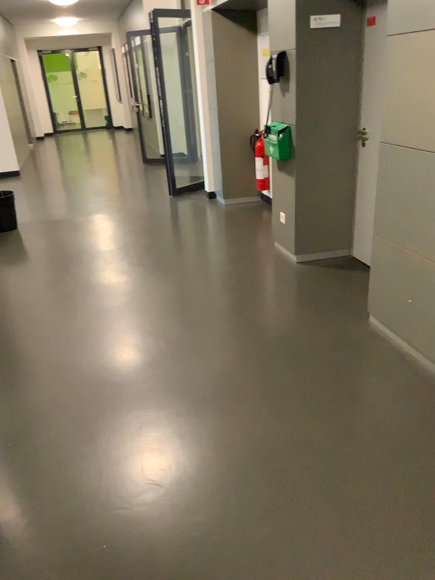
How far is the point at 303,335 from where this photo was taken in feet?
9.53

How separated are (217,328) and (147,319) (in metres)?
0.51

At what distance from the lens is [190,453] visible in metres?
2.06

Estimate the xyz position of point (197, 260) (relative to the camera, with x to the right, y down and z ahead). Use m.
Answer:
(-0.17, -0.20, 4.16)

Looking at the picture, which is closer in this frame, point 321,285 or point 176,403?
point 176,403

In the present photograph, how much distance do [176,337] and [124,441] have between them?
3.03 feet

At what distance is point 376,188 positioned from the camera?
261cm

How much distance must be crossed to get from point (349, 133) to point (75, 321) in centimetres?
243

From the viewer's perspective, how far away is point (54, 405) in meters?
2.43

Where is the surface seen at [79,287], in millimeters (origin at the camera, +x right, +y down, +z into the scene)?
(-1087, 32, 3805)

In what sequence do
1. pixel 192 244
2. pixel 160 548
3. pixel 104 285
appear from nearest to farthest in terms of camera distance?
pixel 160 548
pixel 104 285
pixel 192 244

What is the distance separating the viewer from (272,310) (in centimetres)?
323

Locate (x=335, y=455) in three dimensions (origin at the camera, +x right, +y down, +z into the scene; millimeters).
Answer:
(492, 712, 1989)

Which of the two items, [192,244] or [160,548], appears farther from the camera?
[192,244]

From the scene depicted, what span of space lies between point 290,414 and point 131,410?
0.77 meters

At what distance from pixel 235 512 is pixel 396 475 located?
2.12ft

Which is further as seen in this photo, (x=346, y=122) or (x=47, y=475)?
(x=346, y=122)

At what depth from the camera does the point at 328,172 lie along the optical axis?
12.3ft

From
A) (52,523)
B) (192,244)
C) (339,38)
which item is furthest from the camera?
(192,244)

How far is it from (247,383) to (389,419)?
72 centimetres

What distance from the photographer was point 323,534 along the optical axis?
166cm

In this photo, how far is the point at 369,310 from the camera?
2883 mm

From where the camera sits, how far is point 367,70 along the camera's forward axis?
3.33 metres
